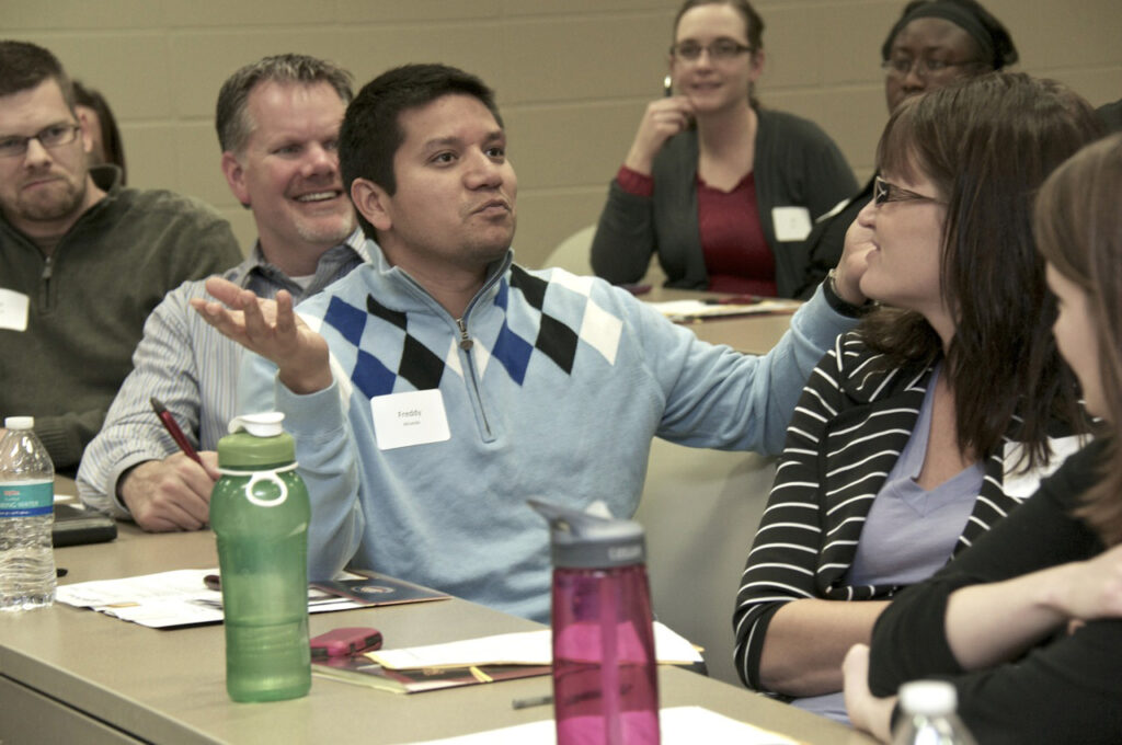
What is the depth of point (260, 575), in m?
3.524
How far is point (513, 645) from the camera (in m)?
3.639
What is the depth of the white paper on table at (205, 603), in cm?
388.6
